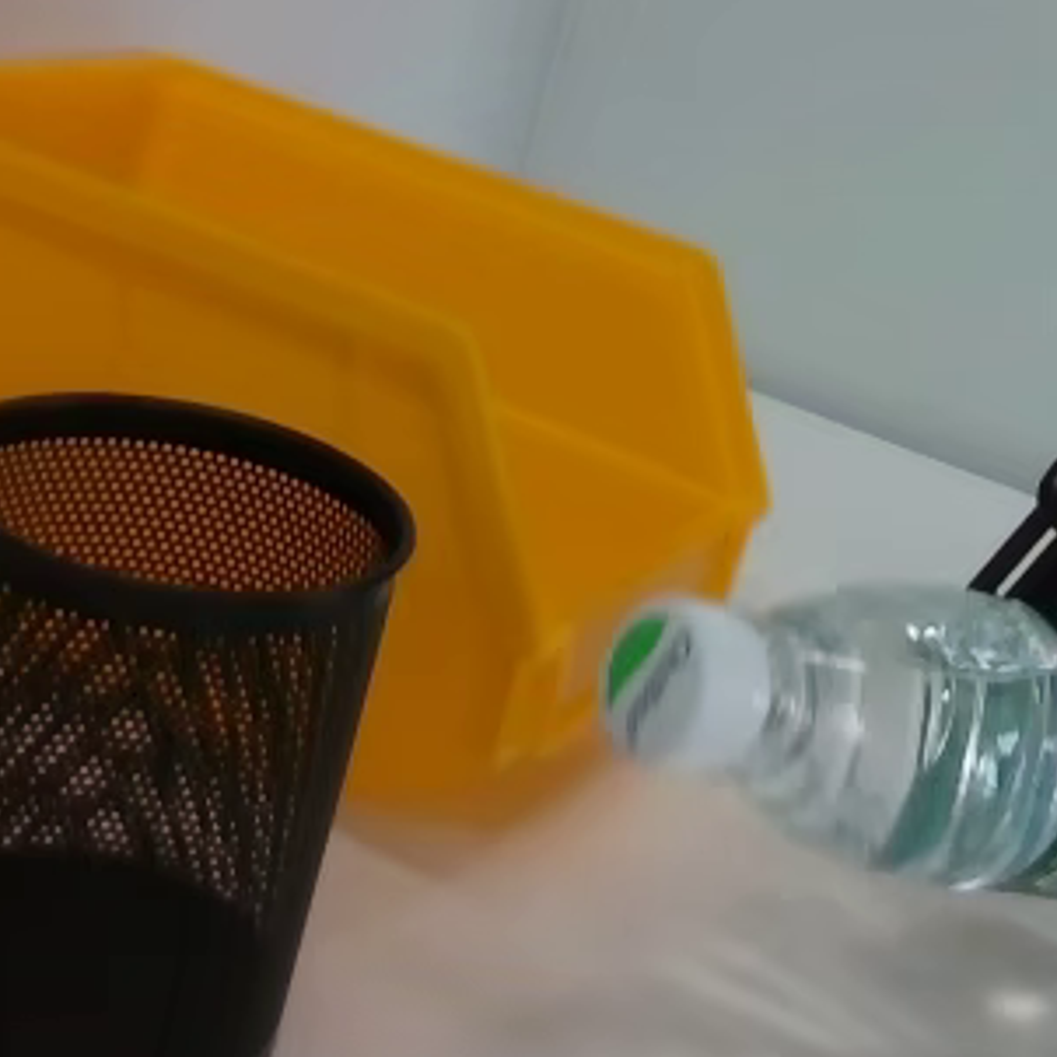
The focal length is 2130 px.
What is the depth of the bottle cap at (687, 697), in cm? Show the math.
Real span ≈ 3.0 cm
Endpoints: (687, 600), (687, 768)
Span in pixels = 768 - 600 = 168 px
Depth = focal length × real span / span in pixels = 2130 × 3.0 / 168 = 38.0 cm
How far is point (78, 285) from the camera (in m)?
0.483
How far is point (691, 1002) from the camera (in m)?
0.448
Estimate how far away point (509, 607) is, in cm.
45.7
